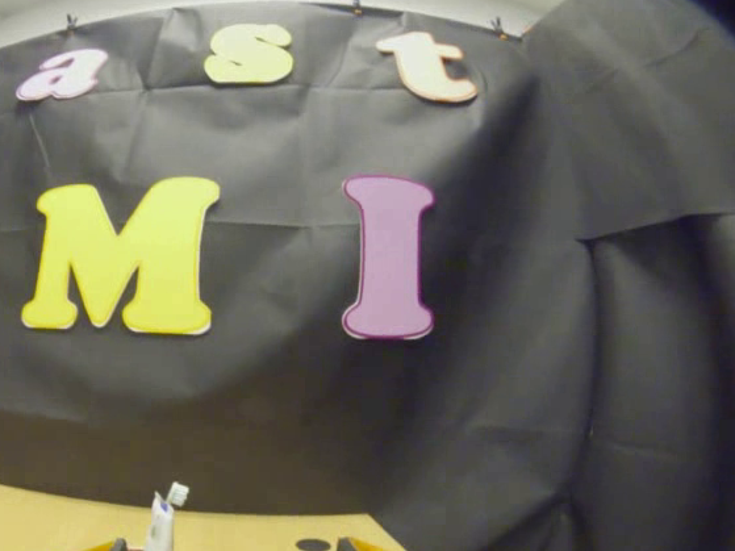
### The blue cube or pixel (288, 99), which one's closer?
not in frame

### Check if pixel (224, 276) is closer to camera than the toothpaste. Reply YES or NO.
NO

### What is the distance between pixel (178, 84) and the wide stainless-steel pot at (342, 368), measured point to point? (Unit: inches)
no wide stainless-steel pot in this image

